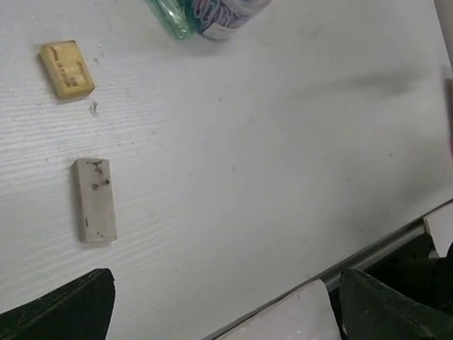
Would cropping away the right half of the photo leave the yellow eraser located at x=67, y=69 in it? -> yes
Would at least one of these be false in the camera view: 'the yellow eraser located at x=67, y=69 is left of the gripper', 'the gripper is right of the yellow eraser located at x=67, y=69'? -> no
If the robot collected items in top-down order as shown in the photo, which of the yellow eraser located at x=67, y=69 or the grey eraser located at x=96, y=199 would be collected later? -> the grey eraser
